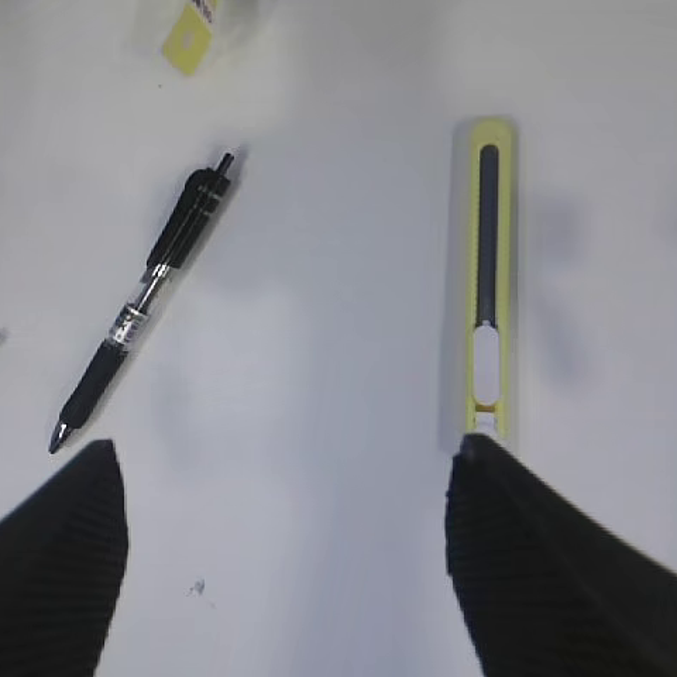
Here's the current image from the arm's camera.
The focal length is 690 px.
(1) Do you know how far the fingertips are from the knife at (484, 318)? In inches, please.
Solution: 5.8 in
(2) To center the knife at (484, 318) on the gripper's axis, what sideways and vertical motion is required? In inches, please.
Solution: right: 3.0 in and down: 1.2 in
